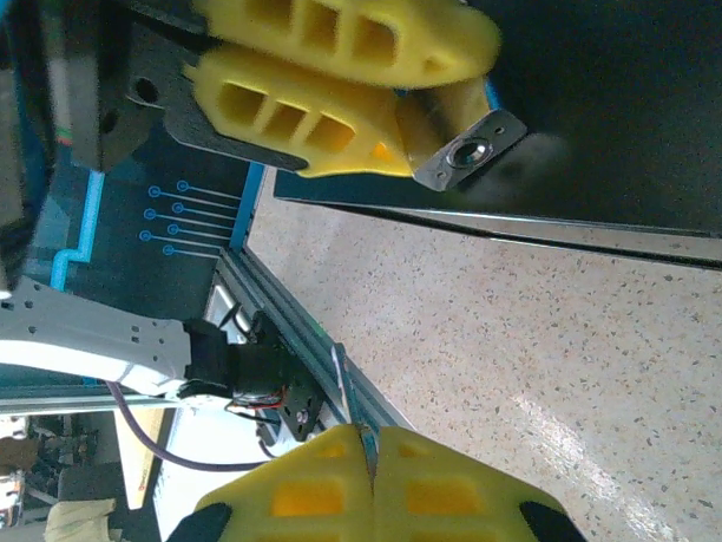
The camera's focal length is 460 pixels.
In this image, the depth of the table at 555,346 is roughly 288 mm.
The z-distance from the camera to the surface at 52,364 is 379 mm.
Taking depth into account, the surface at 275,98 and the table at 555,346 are 243 mm apart.
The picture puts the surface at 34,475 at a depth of 4924 mm.
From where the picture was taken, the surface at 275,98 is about 113 mm away.
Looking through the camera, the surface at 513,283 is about 318 mm away.
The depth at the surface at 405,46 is 104 mm.
